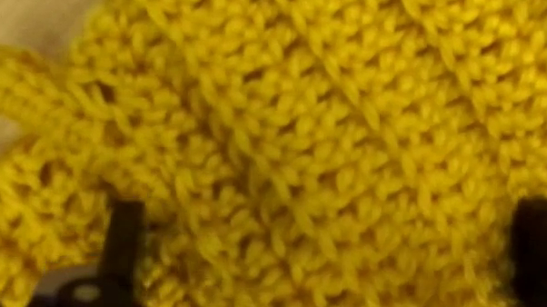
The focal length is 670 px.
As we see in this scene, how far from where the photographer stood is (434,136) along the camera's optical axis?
0.507 ft

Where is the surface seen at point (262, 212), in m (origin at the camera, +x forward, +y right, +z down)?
(0.153, -0.003, 0.014)

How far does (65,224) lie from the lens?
0.15 meters

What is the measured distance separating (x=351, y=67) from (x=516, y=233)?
56mm

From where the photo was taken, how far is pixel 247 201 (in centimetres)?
15.4

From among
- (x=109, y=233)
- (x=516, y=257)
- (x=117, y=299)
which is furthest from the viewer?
(x=516, y=257)

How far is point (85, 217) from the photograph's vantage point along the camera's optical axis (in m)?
0.15

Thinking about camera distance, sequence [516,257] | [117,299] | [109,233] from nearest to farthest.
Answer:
[117,299]
[109,233]
[516,257]

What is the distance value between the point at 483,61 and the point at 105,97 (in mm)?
85

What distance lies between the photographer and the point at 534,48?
0.15 metres

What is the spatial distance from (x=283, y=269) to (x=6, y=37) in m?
0.10

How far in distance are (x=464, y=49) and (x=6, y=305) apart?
4.74 inches

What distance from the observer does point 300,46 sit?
153 millimetres

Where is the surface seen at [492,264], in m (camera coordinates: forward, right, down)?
(0.158, 0.050, 0.026)

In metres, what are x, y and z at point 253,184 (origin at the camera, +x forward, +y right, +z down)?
(0.153, -0.005, 0.007)

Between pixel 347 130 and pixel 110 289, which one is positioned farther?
pixel 347 130

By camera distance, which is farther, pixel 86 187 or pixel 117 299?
pixel 86 187

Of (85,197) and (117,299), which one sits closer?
(117,299)

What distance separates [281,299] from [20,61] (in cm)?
8.3

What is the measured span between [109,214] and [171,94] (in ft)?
0.11

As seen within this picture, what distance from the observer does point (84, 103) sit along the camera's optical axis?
0.494ft

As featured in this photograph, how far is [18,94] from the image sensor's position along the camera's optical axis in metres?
0.15

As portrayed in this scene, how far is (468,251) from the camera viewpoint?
0.16 meters
